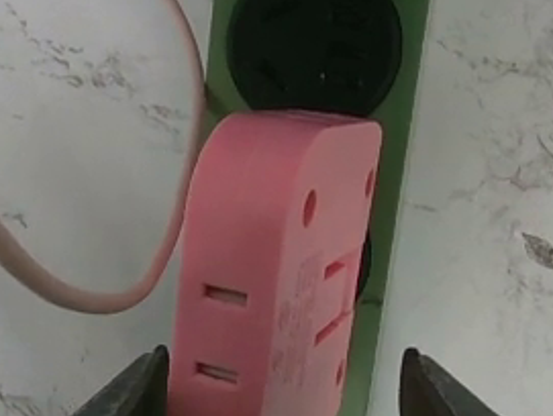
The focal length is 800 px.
| distance from camera to the spot at pixel (x=166, y=211) | 212 mm |
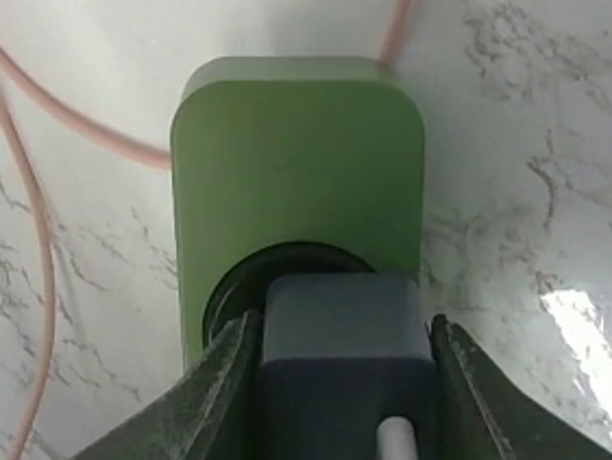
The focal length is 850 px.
| distance from camera to the spot at pixel (x=44, y=25) | 229 mm |
